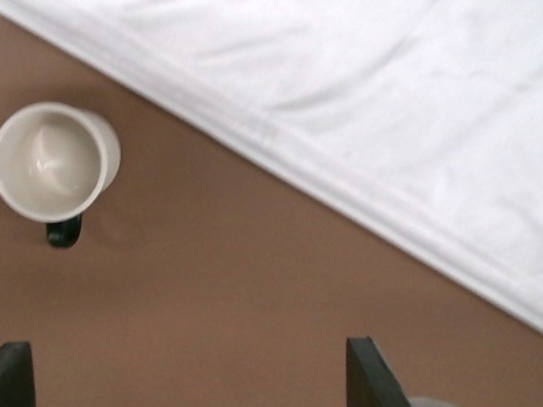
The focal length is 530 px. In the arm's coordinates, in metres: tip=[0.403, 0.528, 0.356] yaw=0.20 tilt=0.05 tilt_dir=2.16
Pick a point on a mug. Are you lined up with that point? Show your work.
Mug: at (54, 161)
Going straight down, the gripper lands at: (220, 191)
Gap right in the picture ≈ -0.158 m
Gap up in the picture ≈ 0.030 m
Picture right, in the arm's axes = (cos(yaw), sin(yaw)) = (cos(0.20), sin(0.20)) = (0.980, 0.199)
Picture up, in the arm's axes = (-sin(yaw), cos(yaw)) = (-0.199, 0.980)
Move = gap right × picture right + gap up × picture up = -0.158 × (0.980, 0.199) + 0.030 × (-0.199, 0.980) = (-0.161, -0.002) m
Goal = tip + move = (0.403, 0.528) + (-0.161, -0.002) = (0.242, 0.526) m
Distance to move = √((-0.161)² + (-0.002)²) = 0.161 m
Lined up (within 0.02 m)? 0.161 ≥ 0.02, so no
